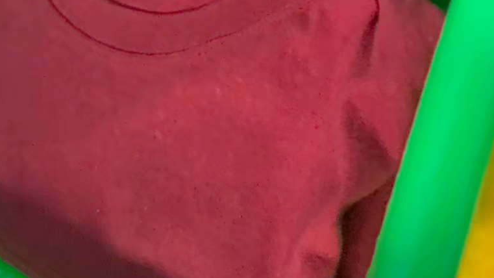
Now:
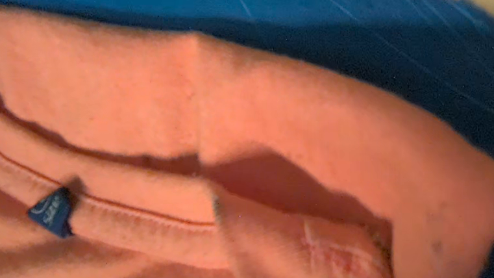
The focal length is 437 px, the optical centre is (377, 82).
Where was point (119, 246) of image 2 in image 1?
out of view
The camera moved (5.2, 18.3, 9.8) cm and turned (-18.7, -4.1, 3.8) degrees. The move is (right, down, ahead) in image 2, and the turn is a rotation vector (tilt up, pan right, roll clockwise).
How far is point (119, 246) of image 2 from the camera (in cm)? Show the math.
In image 1: out of view, so can't triangulate
Estimated depth ≈ 12.3 cm
